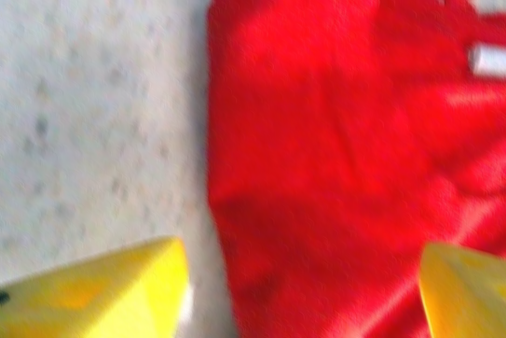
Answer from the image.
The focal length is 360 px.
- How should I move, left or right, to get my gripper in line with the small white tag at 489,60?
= right
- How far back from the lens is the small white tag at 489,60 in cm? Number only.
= 17.5
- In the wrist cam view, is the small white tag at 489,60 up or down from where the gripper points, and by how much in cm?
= up: 2.2
